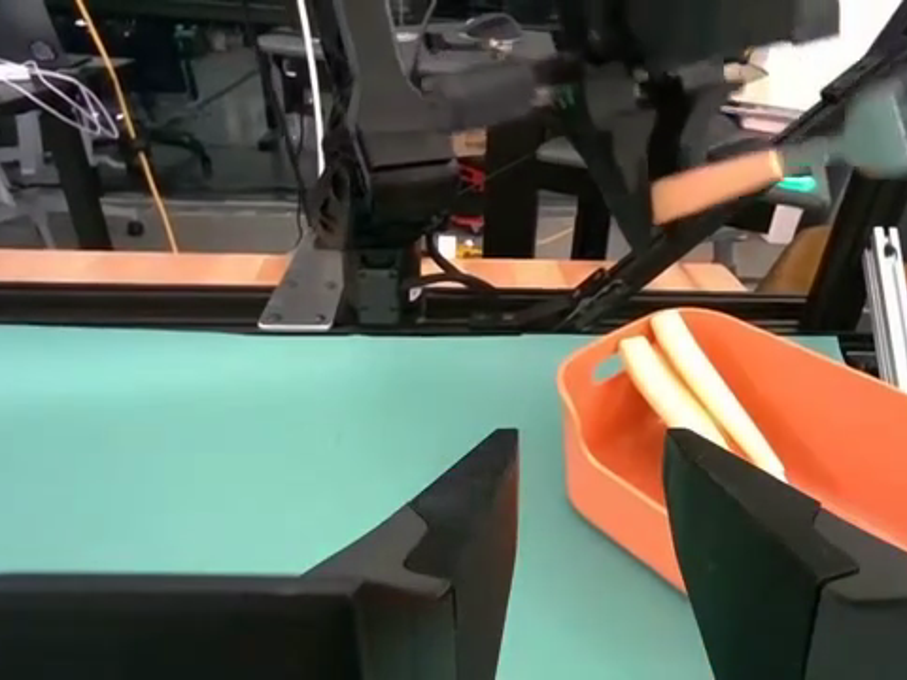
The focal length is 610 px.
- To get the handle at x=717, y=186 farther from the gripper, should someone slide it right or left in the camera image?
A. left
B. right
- B
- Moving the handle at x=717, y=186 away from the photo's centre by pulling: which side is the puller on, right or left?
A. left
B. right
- B
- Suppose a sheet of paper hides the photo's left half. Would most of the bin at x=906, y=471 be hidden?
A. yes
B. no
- B
